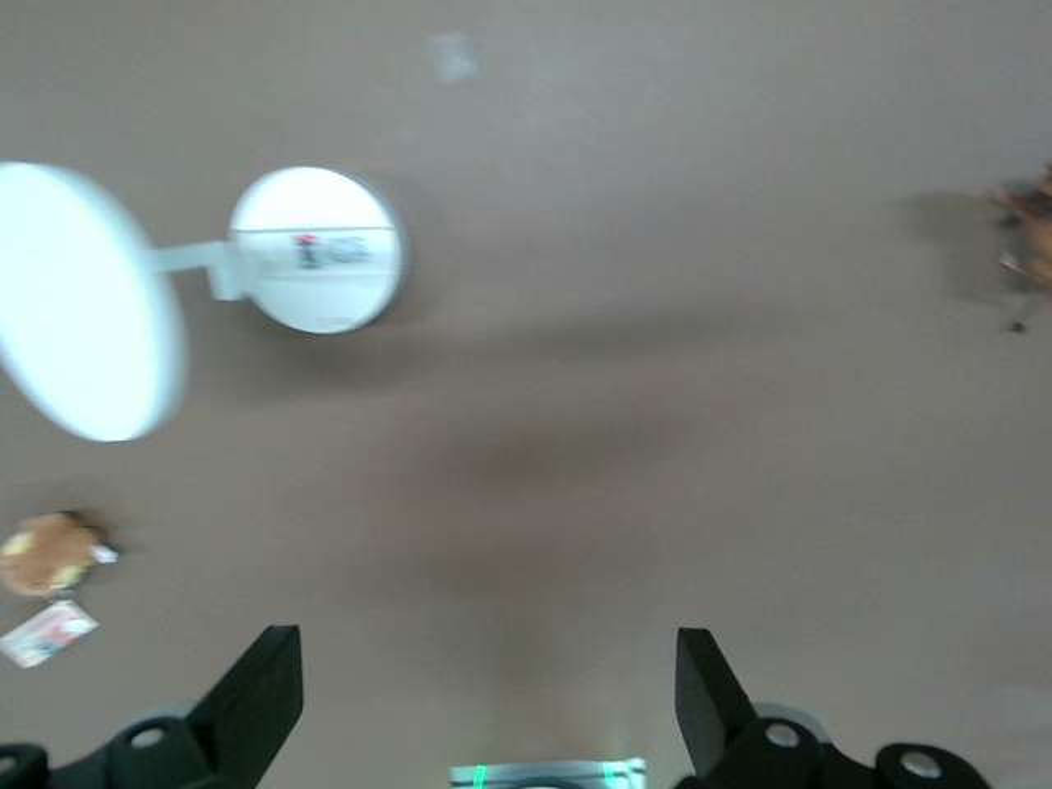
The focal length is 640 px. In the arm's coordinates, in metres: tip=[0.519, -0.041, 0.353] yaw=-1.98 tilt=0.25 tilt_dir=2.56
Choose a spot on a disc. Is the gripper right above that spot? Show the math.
Disc: pixel (83, 304)
Spot straight below the gripper: (536, 332)
Offset right in the picture ≈ -0.179 m
Offset up in the picture ≈ 0.068 m
Picture right, in the arm's axes = (cos(yaw), sin(yaw)) = (cos(-1.98), sin(-1.98)) = (-0.398, -0.917)
Picture up, in the arm's axes = (-sin(yaw), cos(yaw)) = (0.917, -0.398)
Move = offset right × picture right + offset up × picture up = -0.179 × (-0.398, -0.917) + 0.068 × (0.917, -0.398) = (0.134, 0.137) m
Goal = tip + move = (0.519, -0.041) + (0.134, 0.137) = (0.653, 0.096) m
Distance to move = √(0.134² + 0.137²) = 0.192 m
Lined up (within 0.02 m)? 0.192 ≥ 0.02, so no
